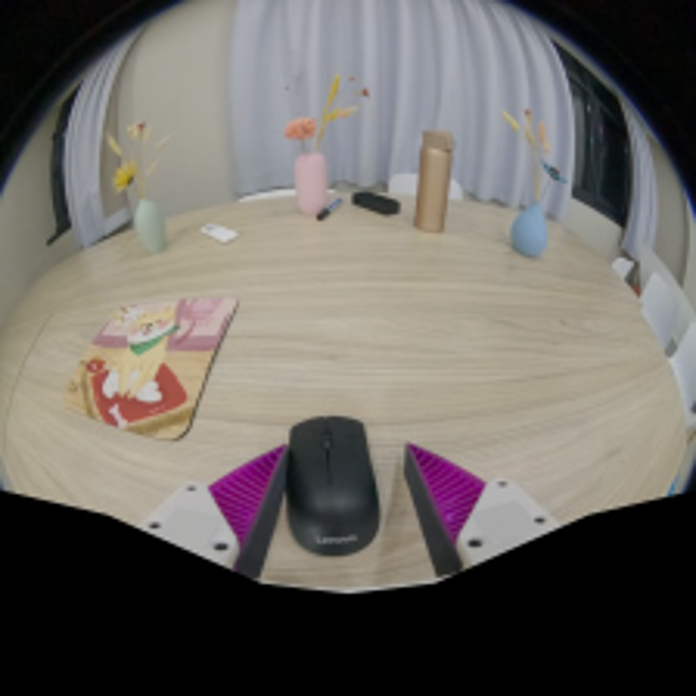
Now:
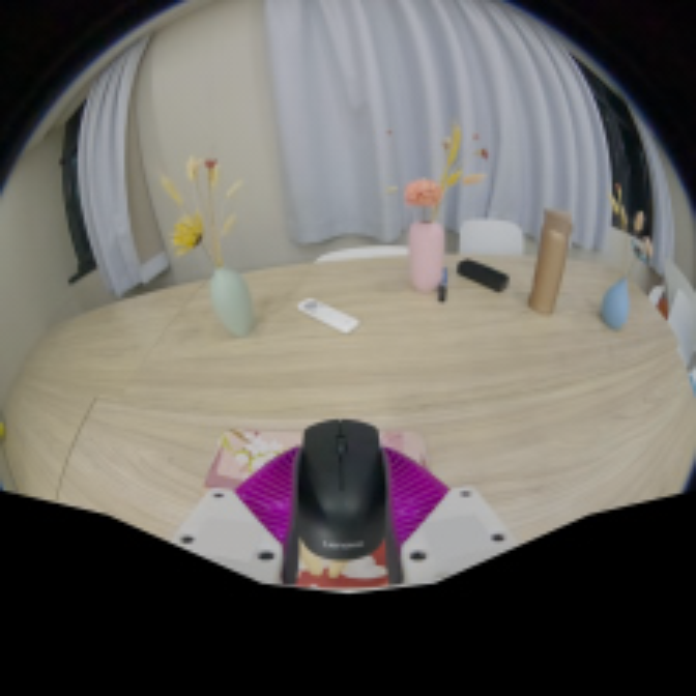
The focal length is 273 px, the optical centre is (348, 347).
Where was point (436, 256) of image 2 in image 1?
[318, 183]
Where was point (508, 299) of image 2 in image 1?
[394, 221]
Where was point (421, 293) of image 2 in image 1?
[305, 216]
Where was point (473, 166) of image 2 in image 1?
[409, 124]
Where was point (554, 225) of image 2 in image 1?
[431, 142]
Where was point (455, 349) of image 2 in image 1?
[307, 248]
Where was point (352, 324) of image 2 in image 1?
[231, 236]
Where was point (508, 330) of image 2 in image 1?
[373, 238]
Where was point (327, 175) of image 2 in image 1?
[268, 134]
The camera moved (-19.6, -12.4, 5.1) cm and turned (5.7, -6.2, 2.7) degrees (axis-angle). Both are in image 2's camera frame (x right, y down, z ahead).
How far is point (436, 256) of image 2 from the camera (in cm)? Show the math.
Same point in image 1: (318, 183)
Lens distortion: too large to triangulate
Depth ≈ 48.8 cm
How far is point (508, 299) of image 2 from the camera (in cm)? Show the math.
Same point in image 1: (394, 221)
Lens distortion: too large to triangulate
Depth ≈ 50.7 cm
